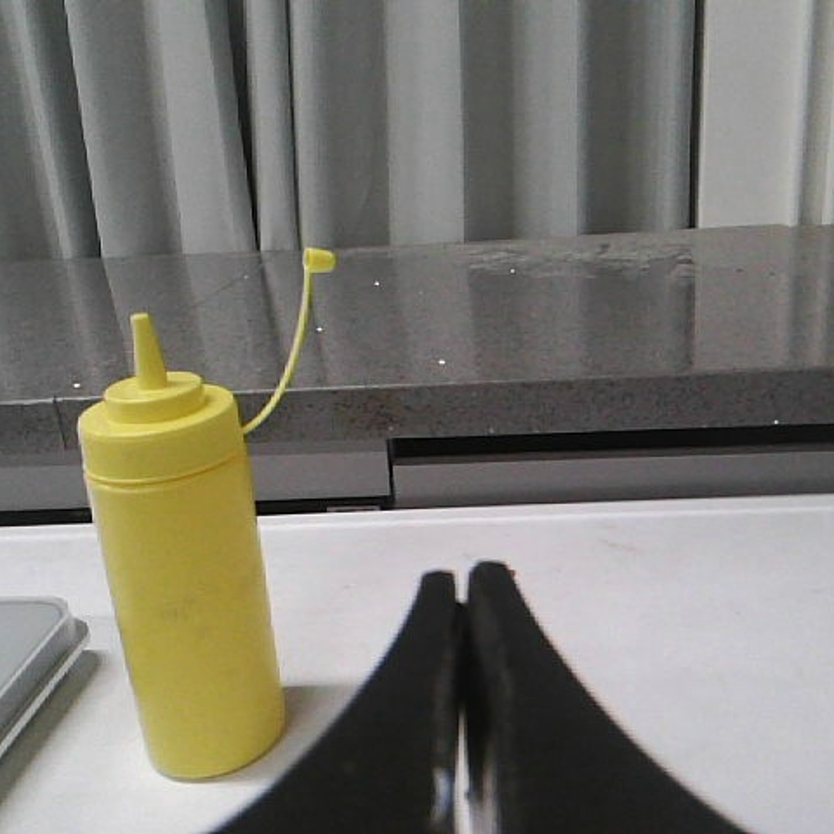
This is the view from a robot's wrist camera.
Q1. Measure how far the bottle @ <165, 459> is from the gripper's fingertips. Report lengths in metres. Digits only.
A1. 0.242

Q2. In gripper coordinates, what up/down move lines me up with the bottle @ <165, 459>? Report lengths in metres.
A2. 0.067 down

